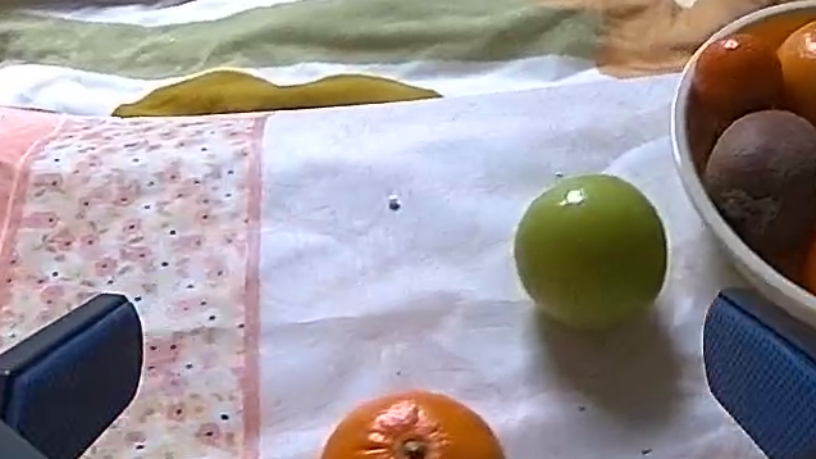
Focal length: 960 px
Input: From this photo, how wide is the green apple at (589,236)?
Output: 2.1 in.
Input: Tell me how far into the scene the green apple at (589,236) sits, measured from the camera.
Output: 12.9 in.
